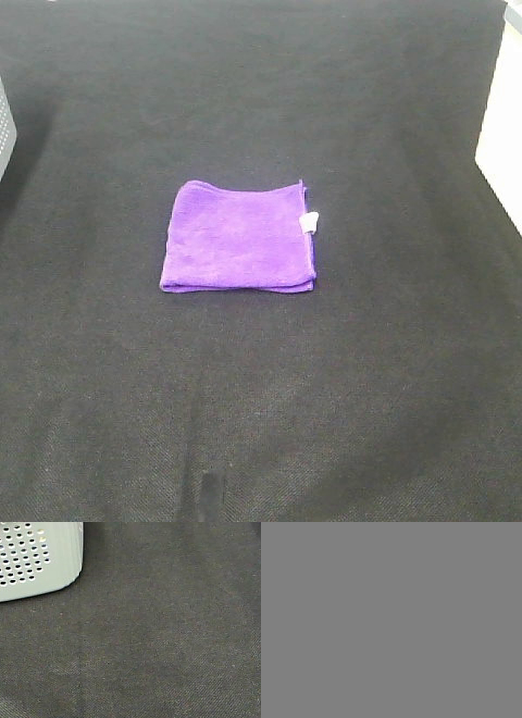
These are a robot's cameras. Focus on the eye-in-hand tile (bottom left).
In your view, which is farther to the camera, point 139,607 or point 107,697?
point 139,607

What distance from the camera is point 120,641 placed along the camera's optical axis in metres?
0.420

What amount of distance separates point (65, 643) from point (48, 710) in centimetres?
7.1

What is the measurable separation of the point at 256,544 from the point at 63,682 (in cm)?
26.8

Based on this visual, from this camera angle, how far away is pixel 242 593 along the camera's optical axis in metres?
0.452

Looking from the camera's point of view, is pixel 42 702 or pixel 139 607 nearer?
pixel 42 702

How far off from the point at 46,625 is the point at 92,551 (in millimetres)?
115

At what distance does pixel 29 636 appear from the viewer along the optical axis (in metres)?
0.429

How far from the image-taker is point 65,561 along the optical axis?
1.401ft

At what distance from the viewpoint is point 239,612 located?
1.435ft

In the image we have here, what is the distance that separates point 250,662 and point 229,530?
18.1cm

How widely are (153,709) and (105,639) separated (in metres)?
0.087

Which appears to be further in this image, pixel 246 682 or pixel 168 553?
pixel 168 553

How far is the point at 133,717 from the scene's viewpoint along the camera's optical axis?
0.372 metres

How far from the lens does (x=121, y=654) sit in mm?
412

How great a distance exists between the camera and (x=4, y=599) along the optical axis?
449mm

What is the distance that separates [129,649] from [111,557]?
128 mm

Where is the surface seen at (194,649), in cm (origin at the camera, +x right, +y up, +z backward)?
(6.0, -2.8, -41.1)

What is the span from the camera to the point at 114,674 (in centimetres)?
39.9

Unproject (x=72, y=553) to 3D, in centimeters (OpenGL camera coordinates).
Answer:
(-5.8, 6.7, -42.5)

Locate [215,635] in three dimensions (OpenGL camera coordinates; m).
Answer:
(0.081, -0.014, -0.421)
